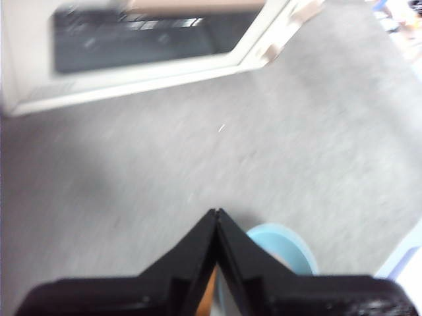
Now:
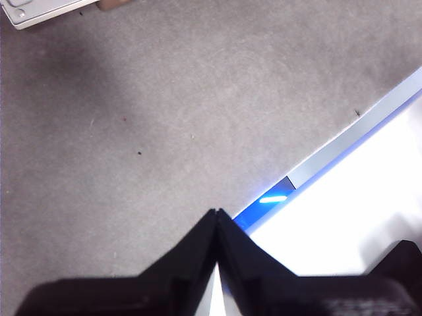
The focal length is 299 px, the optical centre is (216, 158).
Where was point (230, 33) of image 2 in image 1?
hidden
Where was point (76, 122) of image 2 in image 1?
out of view
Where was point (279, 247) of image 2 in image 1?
out of view
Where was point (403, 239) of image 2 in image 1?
out of view
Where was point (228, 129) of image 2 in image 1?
out of view
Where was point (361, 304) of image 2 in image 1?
on the gripper
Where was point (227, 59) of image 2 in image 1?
hidden
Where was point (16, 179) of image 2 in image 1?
out of view
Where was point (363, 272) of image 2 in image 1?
out of view
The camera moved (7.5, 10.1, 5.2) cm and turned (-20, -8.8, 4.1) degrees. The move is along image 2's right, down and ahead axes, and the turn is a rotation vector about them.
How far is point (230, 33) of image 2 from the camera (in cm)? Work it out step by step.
In image 1: hidden, so can't triangulate
Estimated depth: about 33.9 cm
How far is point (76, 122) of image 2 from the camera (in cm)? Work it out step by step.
In image 1: out of view, so can't triangulate
Estimated depth: about 28.8 cm
